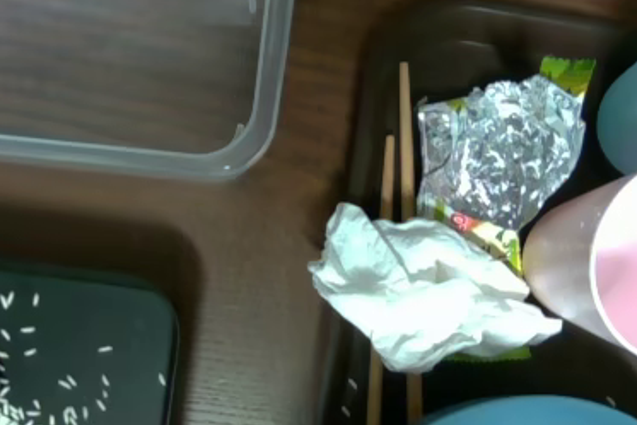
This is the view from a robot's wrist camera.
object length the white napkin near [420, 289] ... 9.8 centimeters
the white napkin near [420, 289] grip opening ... 6.3 centimeters
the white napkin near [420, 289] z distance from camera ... 24.5 centimeters
